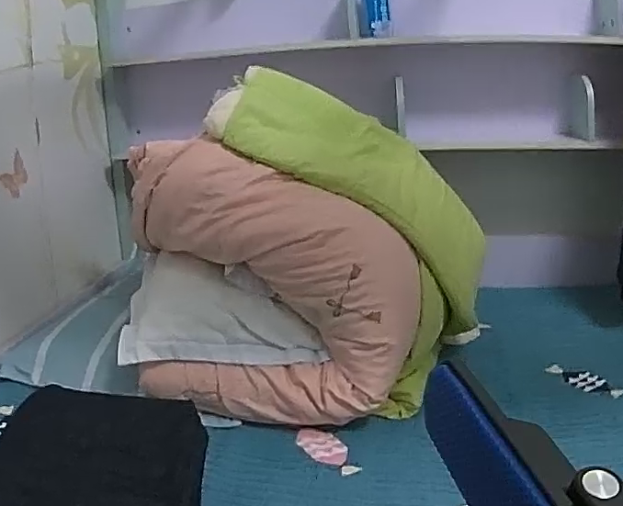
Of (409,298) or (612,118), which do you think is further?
(612,118)

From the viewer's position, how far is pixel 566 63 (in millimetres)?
1200

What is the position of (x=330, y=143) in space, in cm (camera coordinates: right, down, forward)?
(3.6, -19.2, 98.3)

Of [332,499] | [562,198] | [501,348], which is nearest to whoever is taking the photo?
[332,499]

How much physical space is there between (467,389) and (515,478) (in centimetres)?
2.2

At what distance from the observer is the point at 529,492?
80 millimetres

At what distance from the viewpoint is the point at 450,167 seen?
135.4 centimetres

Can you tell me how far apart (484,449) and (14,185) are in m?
1.121

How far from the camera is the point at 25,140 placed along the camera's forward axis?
103.6 cm

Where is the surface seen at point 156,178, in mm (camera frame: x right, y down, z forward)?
(-264, -127, 930)

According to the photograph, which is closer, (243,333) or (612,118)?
(243,333)

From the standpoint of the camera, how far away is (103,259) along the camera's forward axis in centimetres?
137.3

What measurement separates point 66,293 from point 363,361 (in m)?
0.729

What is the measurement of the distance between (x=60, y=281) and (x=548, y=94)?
122.8cm

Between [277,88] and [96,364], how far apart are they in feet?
2.002

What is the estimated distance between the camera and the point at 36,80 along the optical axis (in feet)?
3.463

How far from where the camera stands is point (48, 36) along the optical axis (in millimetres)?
1079

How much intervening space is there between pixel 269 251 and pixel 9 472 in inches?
20.14

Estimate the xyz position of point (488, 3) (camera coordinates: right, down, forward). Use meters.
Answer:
(0.450, -0.581, 1.216)

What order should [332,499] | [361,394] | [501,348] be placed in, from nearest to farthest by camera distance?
[332,499] → [361,394] → [501,348]

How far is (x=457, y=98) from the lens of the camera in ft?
4.163

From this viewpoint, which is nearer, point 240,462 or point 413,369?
point 240,462

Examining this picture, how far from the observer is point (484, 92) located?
1.258 m
